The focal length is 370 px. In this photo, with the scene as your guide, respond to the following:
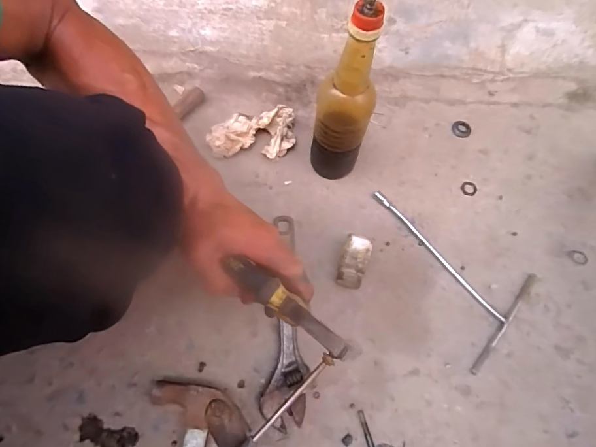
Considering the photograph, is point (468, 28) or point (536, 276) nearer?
point (536, 276)

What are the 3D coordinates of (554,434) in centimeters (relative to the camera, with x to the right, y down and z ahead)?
(33.6, 27.7, 48.2)

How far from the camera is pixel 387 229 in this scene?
58.3 centimetres

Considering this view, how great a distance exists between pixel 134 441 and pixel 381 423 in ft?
1.038

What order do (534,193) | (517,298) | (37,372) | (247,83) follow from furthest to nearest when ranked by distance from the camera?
(247,83) → (534,193) → (517,298) → (37,372)

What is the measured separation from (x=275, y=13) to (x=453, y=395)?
702 millimetres

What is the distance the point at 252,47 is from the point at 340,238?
0.403 meters

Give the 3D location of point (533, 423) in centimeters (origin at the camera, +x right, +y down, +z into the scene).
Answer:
(31.2, 26.4, 48.7)

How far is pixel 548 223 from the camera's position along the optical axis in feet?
1.968

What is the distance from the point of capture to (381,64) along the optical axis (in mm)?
692

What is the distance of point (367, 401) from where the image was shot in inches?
19.31

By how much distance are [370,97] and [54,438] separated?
0.585 m

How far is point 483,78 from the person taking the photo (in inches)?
27.02

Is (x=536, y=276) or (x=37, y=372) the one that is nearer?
(x=37, y=372)

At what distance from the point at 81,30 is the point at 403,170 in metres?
0.481

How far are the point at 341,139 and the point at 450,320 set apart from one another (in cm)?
30.1

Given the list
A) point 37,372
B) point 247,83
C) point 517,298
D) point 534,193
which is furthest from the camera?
point 247,83

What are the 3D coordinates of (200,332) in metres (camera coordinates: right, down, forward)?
(-0.138, 0.154, 0.519)

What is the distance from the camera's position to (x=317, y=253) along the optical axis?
0.569 metres

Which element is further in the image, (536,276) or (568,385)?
(536,276)

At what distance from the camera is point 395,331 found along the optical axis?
0.521 metres

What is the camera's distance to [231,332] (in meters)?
0.517

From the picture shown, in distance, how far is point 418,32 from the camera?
0.686 meters
